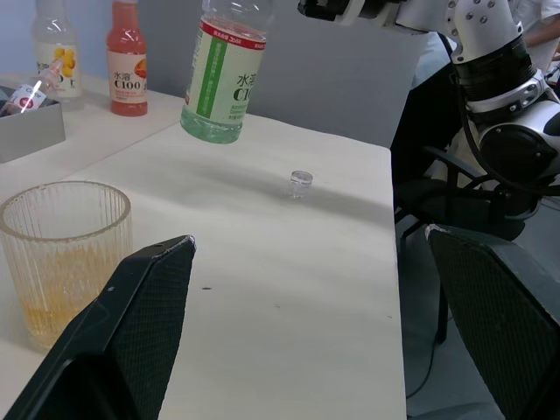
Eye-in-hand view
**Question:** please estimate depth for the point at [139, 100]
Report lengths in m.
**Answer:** 0.596 m

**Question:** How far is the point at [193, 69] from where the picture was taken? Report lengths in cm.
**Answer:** 32.9 cm

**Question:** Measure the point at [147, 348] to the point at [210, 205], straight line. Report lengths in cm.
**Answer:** 33.8 cm

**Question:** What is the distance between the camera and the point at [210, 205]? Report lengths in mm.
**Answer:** 399 mm

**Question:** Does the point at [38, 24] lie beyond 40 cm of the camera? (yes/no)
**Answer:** yes

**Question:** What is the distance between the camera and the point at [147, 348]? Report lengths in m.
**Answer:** 0.067 m

